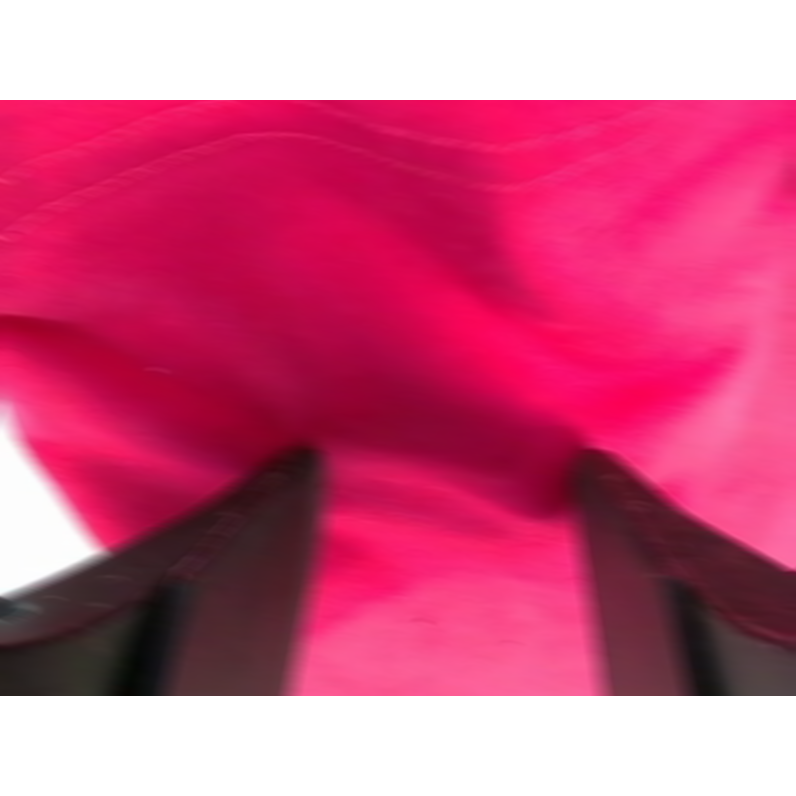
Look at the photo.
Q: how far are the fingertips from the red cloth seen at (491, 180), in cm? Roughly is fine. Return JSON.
{"value_cm": 6}

